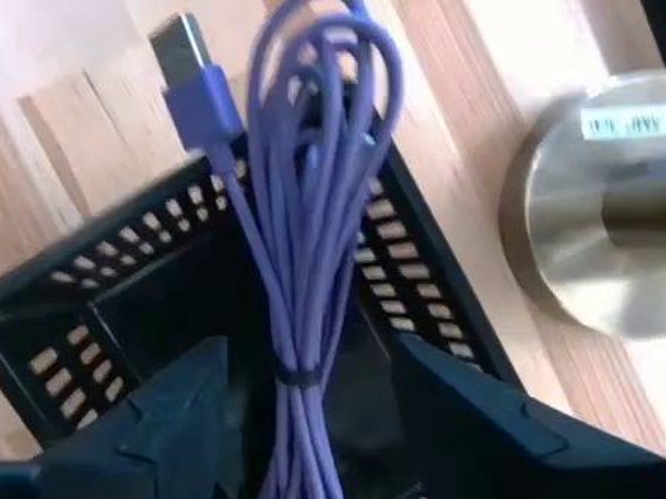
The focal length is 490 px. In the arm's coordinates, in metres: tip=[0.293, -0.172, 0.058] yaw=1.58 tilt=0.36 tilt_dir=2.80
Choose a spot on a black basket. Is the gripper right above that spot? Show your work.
Black basket: at (66, 332)
Spot straight below the gripper: (310, 347)
Offset right in the image: about -0.066 m
Offset up in the image: about 0.000 m
Image right, in the arm's axes = (cos(yaw), sin(yaw)) = (cos(1.58), sin(1.58)) = (-0.009, 1.000)
Image up, in the arm's axes = (-sin(yaw), cos(yaw)) = (-1.000, -0.009)
Move = offset right * image right + offset up * image up = -0.066 * (-0.009, 1.000) + 0.000 * (-1.000, -0.009) = (0.001, -0.066) m
New position = tip + move = (0.293, -0.172) + (0.001, -0.066) = (0.294, -0.238) m
Distance to move = sqrt(0.001^2 + (-0.066)^2) = 0.066 m
Lined up (within 0.02 m)? 0.066 >= 0.02, so no
